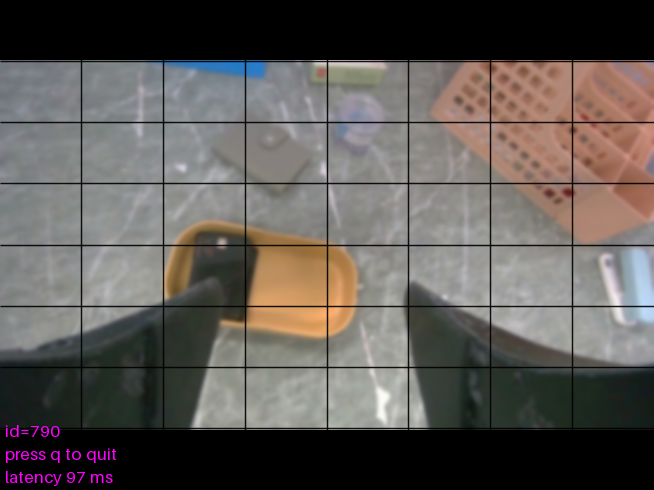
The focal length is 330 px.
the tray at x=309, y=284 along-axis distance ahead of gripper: 12.8cm.
